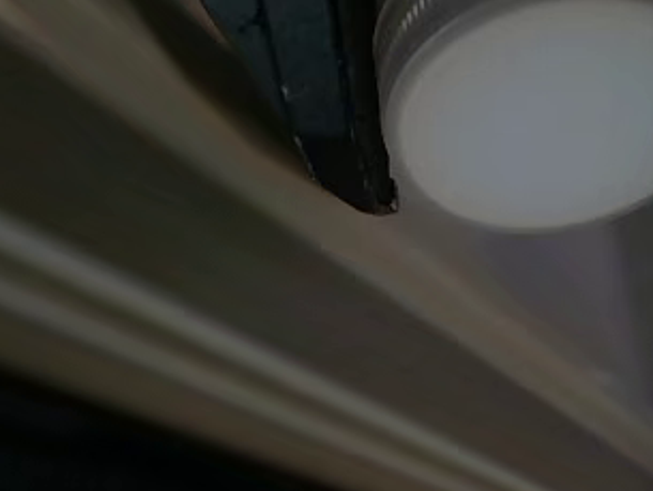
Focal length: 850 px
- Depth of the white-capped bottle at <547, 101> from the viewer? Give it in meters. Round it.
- It's roughly 0.08 meters from the lens.
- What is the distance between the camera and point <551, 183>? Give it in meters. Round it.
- I'd estimate 0.09 meters.
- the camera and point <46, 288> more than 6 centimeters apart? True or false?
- True
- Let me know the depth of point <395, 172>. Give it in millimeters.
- Close to 95 millimeters.
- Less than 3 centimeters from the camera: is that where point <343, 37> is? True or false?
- False
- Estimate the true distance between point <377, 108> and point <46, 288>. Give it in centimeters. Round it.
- It comes to 4 centimeters.
